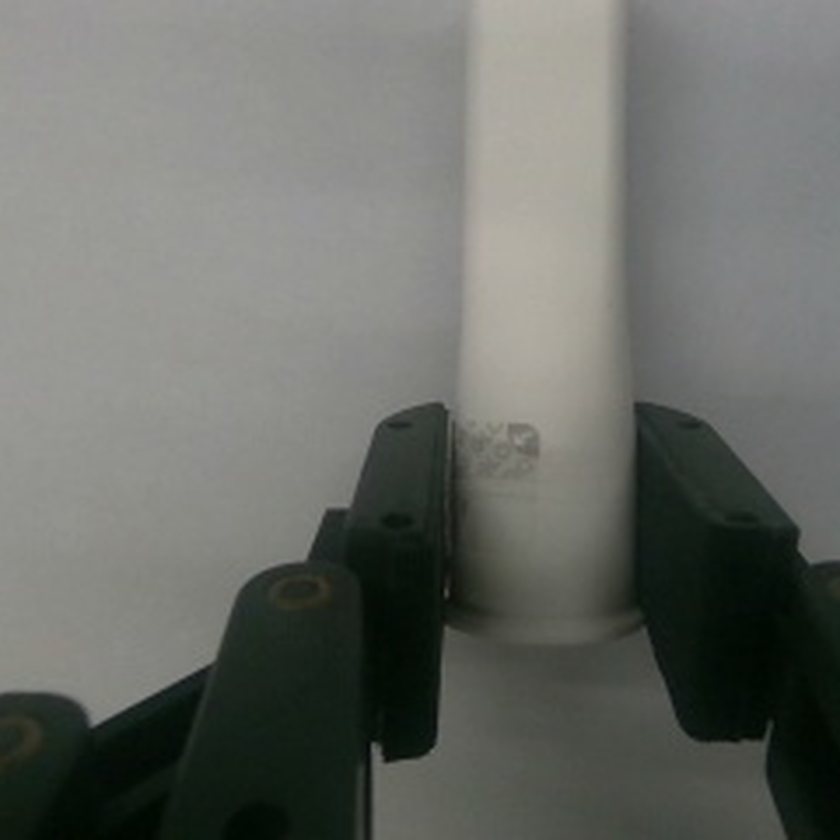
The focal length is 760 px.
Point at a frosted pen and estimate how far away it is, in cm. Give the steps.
Position in the image: (544, 418)
Edges: (463, 322), (624, 322)
Size in pixels = 624 − 463 = 161 px
Actual size ≈ 1.7 cm
Depth = focal length × actual size ÷ size in pixels = 760 × 1.7 ÷ 161 = 8.0 cm
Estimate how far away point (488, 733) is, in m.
0.114
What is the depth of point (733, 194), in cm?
10.7
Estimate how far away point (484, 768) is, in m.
0.115
